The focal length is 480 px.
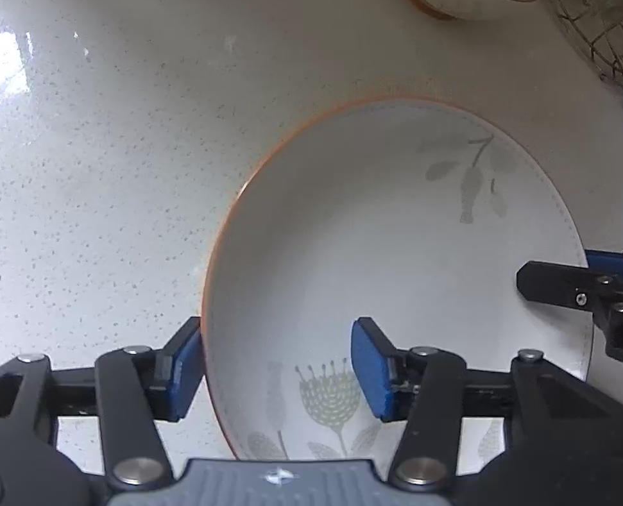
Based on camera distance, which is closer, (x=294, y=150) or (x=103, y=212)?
(x=294, y=150)

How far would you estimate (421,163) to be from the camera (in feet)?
0.650

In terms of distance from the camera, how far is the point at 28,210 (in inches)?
7.62

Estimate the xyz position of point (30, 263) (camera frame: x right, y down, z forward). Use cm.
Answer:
(-12.6, 0.7, 18.9)

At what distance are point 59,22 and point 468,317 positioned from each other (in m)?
0.265

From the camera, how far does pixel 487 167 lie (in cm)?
20.4

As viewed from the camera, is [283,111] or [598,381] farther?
[598,381]

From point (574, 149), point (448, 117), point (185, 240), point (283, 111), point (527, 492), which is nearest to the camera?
point (527, 492)

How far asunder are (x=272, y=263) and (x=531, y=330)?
13.3cm

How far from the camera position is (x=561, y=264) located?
21.2 cm

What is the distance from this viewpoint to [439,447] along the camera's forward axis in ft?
0.223

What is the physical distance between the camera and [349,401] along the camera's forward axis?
0.624ft

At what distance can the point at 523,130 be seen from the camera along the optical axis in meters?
0.317

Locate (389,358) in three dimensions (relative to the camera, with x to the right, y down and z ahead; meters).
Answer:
(0.019, 0.026, 0.115)

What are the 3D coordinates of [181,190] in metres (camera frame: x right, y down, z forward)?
(-0.062, -0.029, 0.222)

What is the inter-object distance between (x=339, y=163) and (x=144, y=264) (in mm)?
99

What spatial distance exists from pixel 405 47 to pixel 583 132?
0.179 m

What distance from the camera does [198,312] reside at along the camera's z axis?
0.697 ft

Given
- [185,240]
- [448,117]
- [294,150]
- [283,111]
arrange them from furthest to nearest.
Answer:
1. [283,111]
2. [185,240]
3. [448,117]
4. [294,150]

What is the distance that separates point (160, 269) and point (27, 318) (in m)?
0.066

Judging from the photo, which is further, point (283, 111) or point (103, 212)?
point (283, 111)

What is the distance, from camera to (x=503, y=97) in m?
0.319

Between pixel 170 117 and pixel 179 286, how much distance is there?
8.6 cm
